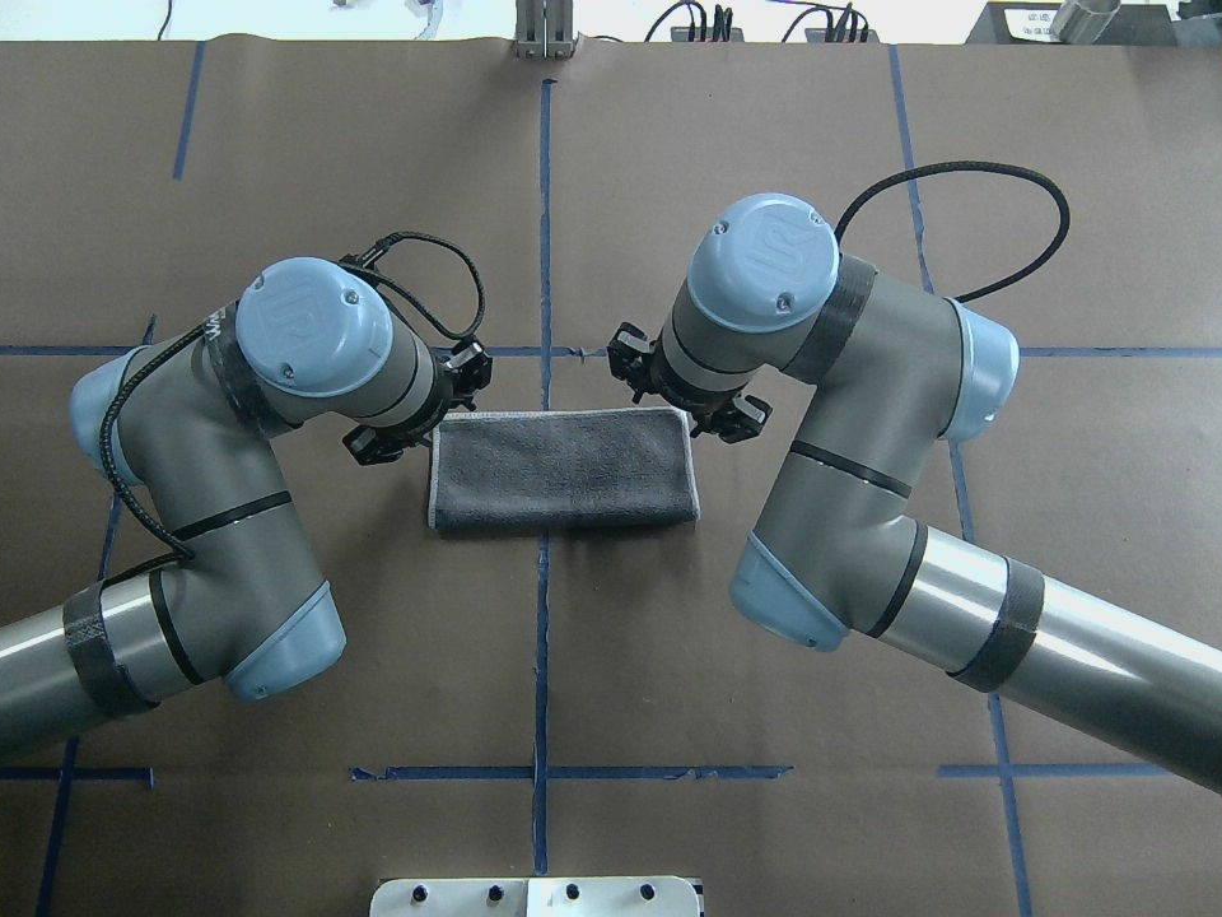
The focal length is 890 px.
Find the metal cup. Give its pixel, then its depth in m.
(1077, 22), 1.078 m
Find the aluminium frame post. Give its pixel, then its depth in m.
(544, 28), 0.992 m
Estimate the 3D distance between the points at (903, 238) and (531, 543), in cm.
51.3
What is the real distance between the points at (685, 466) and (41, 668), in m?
0.549
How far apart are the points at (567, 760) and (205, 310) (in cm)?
57.0
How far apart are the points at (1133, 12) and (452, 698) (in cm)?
116.0
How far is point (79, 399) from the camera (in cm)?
51.8
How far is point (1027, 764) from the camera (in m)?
0.763
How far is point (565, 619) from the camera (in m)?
0.800
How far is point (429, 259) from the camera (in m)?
0.932
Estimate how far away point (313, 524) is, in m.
0.830
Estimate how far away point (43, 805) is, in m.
0.740
